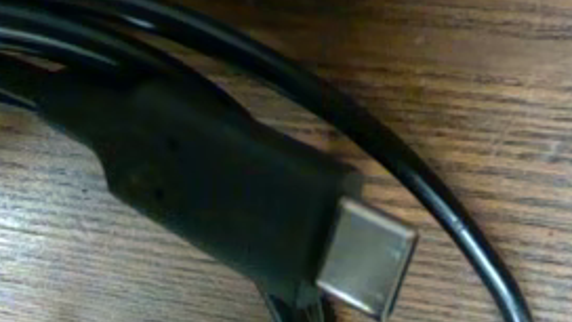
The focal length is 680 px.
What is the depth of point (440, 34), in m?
0.07
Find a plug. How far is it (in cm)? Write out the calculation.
Position in the image: (240, 188)
Edge pixels: (42, 90), (402, 278)
Apparent size = √((402 − 42)² + (278 − 90)²) = 406 px
Real size ≈ 4.7 cm
Depth = focal length × real size ÷ apparent size = 680 × 4.7 ÷ 406 = 7.9 cm
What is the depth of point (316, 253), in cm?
7.5
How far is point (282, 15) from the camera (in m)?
0.08
